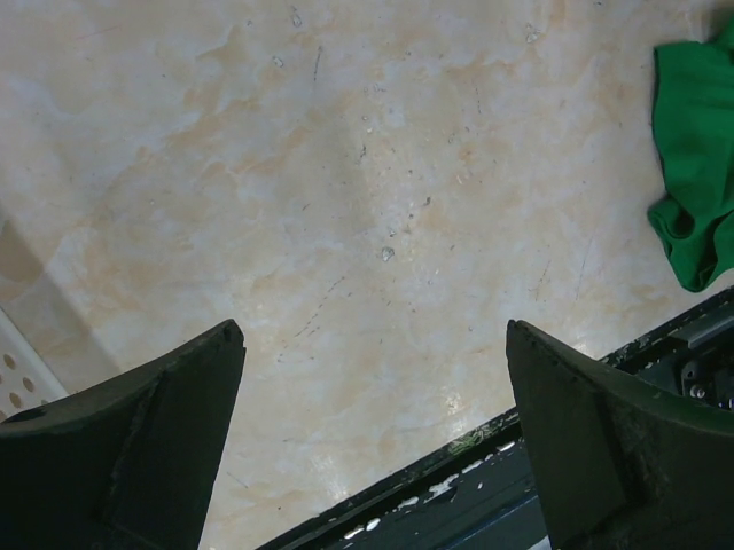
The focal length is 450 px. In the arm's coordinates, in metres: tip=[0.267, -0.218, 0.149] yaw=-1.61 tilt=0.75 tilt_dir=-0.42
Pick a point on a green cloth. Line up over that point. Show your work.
Green cloth: pixel (692, 220)
Where the gripper would land: (307, 267)
Error right in the picture ≈ 0.298 m
Error up in the picture ≈ 0.022 m
Picture right, in the arm's axes = (cos(yaw), sin(yaw)) = (cos(-1.61), sin(-1.61)) = (-0.039, -0.999)
Picture up, in the arm's axes = (-sin(yaw), cos(yaw)) = (0.999, -0.039)
Move = error right × picture right + error up × picture up = 0.298 × (-0.039, -0.999) + 0.022 × (0.999, -0.039) = (0.010, -0.299) m
New position = tip + move = (0.267, -0.218) + (0.010, -0.299) = (0.277, -0.517) m
Length of the move = √(0.010² + (-0.299)²) = 0.299 m
Already lined up (within 0.02 m)? 0.299 ≥ 0.02, so no
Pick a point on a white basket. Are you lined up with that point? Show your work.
White basket: pixel (29, 384)
Where the gripper would land: (307, 267)
Error right in the picture ≈ -0.154 m
Error up in the picture ≈ -0.054 m
Picture right, in the arm's axes = (cos(yaw), sin(yaw)) = (cos(-1.61), sin(-1.61)) = (-0.039, -0.999)
Picture up, in the arm's axes = (-sin(yaw), cos(yaw)) = (0.999, -0.039)
Move = error right × picture right + error up × picture up = -0.154 × (-0.039, -0.999) + (-0.054) × (0.999, -0.039) = (-0.048, 0.156) m
New position = tip + move = (0.267, -0.218) + (-0.048, 0.156) = (0.219, -0.062) m
Length of the move = √((-0.048)² + 0.156²) = 0.163 m
Lined up (within 0.02 m)? 0.163 ≥ 0.02, so no
